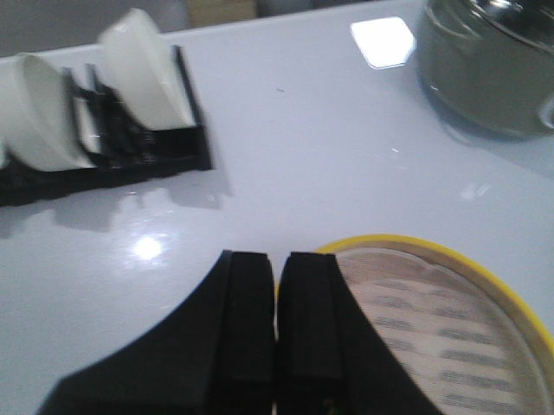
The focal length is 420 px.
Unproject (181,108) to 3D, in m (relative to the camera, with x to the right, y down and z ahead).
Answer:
(-0.098, -0.081, 0.431)

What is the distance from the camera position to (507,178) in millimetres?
523

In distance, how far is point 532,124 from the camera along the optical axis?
0.494 metres

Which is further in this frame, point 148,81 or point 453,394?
point 148,81

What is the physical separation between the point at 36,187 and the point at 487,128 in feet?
1.705

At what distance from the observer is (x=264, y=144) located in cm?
52.2

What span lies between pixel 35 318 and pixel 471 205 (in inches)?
18.69

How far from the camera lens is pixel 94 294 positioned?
1.365 feet

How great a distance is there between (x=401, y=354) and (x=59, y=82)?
410 mm

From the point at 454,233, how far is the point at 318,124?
0.210 meters

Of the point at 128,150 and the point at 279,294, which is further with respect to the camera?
the point at 128,150

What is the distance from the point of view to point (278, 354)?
85 millimetres

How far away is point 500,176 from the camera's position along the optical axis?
52.4cm

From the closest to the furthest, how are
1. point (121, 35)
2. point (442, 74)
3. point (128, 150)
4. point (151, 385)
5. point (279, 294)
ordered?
point (151, 385), point (279, 294), point (121, 35), point (128, 150), point (442, 74)

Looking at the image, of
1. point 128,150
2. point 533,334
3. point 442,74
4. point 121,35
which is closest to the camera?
point 533,334

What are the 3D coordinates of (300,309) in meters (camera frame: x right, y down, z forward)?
(0.005, 0.026, 0.090)

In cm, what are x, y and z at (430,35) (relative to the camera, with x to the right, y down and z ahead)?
(18.5, -18.5, 51.8)

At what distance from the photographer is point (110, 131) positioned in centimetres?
48.1

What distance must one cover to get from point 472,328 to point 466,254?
0.515 ft

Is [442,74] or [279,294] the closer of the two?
[279,294]

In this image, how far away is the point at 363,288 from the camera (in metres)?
0.343

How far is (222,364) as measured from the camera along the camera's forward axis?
2.93 inches

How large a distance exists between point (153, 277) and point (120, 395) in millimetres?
386
